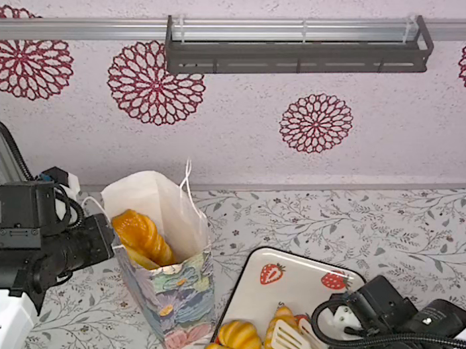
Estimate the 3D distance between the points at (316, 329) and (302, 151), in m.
0.636
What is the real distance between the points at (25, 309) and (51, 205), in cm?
15.2
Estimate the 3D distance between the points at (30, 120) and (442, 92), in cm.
92.8
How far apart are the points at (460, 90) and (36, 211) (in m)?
0.932
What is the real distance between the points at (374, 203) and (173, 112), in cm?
53.5
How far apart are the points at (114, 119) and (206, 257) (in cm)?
49.4
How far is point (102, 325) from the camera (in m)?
0.998
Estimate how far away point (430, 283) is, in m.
1.066
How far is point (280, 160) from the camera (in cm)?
123.6
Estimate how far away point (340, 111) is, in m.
1.124
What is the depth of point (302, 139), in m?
1.187
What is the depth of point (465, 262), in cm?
110.1
